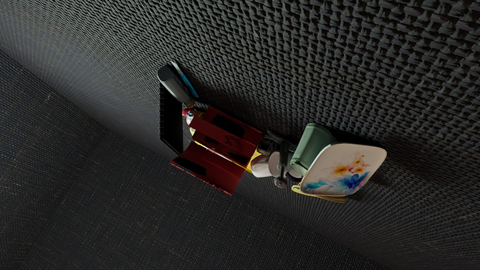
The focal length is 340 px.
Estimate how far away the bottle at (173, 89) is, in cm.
106.7
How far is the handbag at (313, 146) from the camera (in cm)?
89.2
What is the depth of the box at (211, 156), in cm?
111.3
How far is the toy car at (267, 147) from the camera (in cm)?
110.8
